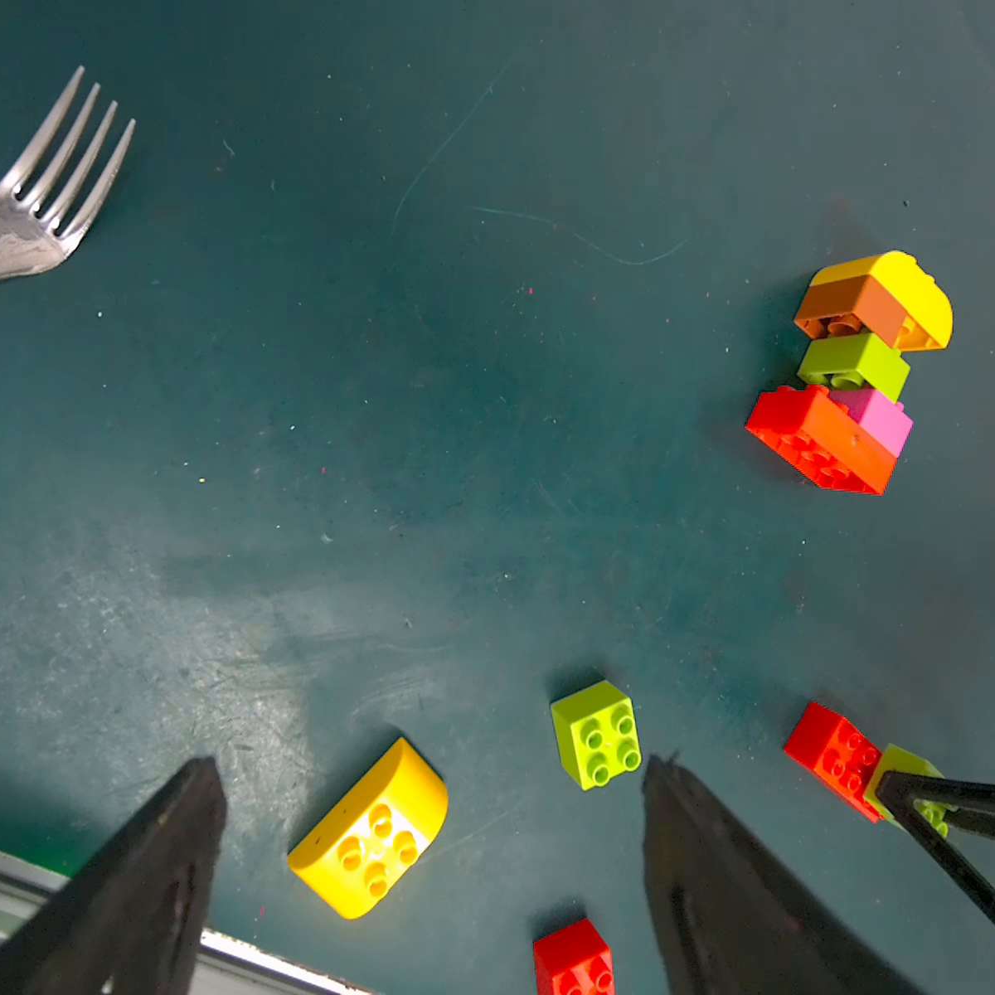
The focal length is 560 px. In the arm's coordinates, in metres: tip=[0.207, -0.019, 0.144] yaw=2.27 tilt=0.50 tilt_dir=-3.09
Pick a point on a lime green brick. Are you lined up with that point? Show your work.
Lime green brick: pixel (592, 716)
Where the gripper would land: (334, 590)
Offset right in the picture ≈ 0.109 m
Offset up in the picture ≈ -0.059 m
Picture right, in the arm's axes = (cos(yaw), sin(yaw)) = (cos(2.27), sin(2.27)) = (-0.644, 0.765)
Picture up, in the arm's axes = (-sin(yaw), cos(yaw)) = (-0.765, -0.644)
Move = offset right × picture right + offset up × picture up = 0.109 × (-0.644, 0.765) + (-0.059) × (-0.765, -0.644) = (-0.025, 0.121) m
Goal = tip + move = (0.207, -0.019) + (-0.025, 0.121) = (0.182, 0.102) m
Length of the move = √((-0.025)² + 0.121²) = 0.124 m
Lined up (within 0.02 m)? 0.124 ≥ 0.02, so no
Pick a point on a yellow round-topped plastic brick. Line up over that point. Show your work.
Yellow round-topped plastic brick: pixel (376, 831)
Where the gripper would land: (334, 590)
Offset right in the picture ≈ 0.012 m
Offset up in the picture ≈ -0.086 m
Picture right, in the arm's axes = (cos(yaw), sin(yaw)) = (cos(2.27), sin(2.27)) = (-0.644, 0.765)
Picture up, in the arm's axes = (-sin(yaw), cos(yaw)) = (-0.765, -0.644)
Move = offset right × picture right + offset up × picture up = 0.012 × (-0.644, 0.765) + (-0.086) × (-0.765, -0.644) = (0.058, 0.065) m
Goal = tip + move = (0.207, -0.019) + (0.058, 0.065) = (0.265, 0.046) m
Length of the move = √(0.058² + 0.065²) = 0.087 m
Lined up before moving (within 0.02 m)? 0.087 ≥ 0.02, so no
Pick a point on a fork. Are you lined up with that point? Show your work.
Fork: pixel (28, 236)
Where the gripper would land: (334, 590)
Offset right in the picture ≈ -0.098 m
Offset up in the picture ≈ 0.119 m
Picture right, in the arm's axes = (cos(yaw), sin(yaw)) = (cos(2.27), sin(2.27)) = (-0.644, 0.765)
Picture up, in the arm's axes = (-sin(yaw), cos(yaw)) = (-0.765, -0.644)
Move = offset right × picture right + offset up × picture up = -0.098 × (-0.644, 0.765) + 0.119 × (-0.765, -0.644) = (-0.028, -0.152) m
Goal = tip + move = (0.207, -0.019) + (-0.028, -0.152) = (0.179, -0.171) m
Length of the move = √((-0.028)² + (-0.152)²) = 0.155 m
Lined up (within 0.02 m)? 0.155 ≥ 0.02, so no
